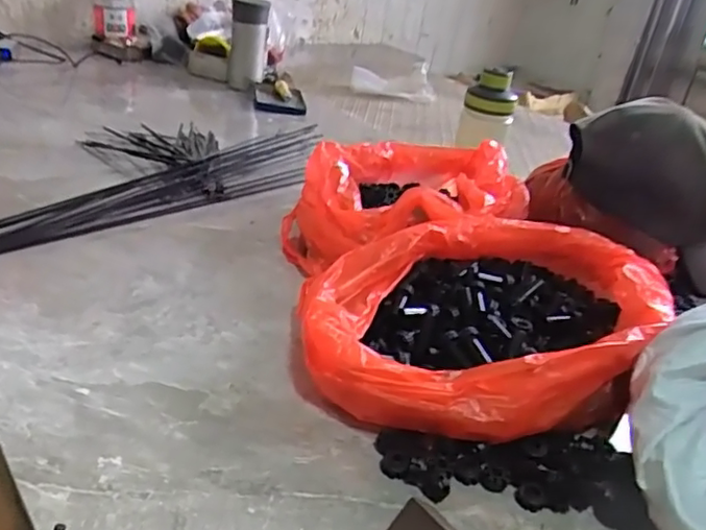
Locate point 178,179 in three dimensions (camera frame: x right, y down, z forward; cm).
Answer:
(-22.4, -11.0, 82.1)

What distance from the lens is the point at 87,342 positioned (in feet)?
1.744

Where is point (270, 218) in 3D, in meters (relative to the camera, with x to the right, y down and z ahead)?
(-0.105, -0.059, 0.808)

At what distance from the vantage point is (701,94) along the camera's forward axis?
2241mm

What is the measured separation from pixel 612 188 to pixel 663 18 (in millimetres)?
1704

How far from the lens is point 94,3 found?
152.4cm

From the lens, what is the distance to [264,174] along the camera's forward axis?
3.042ft

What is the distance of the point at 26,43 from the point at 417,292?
1188mm

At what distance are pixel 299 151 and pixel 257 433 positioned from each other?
57.4 centimetres

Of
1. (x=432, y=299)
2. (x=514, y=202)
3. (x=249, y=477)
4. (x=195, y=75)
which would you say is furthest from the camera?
(x=195, y=75)

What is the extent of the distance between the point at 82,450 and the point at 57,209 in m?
0.360

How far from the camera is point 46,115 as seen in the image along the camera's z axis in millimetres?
1058

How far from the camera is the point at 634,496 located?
0.446 meters

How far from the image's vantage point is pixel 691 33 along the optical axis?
2.300 meters

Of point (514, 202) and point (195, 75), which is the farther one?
point (195, 75)

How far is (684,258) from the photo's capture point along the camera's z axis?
73.4 centimetres

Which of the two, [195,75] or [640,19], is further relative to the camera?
[640,19]

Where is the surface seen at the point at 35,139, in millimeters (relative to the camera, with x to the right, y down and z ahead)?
(-501, -199, 1007)

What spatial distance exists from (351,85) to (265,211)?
0.773m

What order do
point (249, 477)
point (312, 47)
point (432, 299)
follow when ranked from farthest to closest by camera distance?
point (312, 47)
point (432, 299)
point (249, 477)

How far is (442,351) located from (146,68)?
121.2 centimetres

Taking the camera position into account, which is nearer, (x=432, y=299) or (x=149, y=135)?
(x=432, y=299)

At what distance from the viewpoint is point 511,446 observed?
464 millimetres
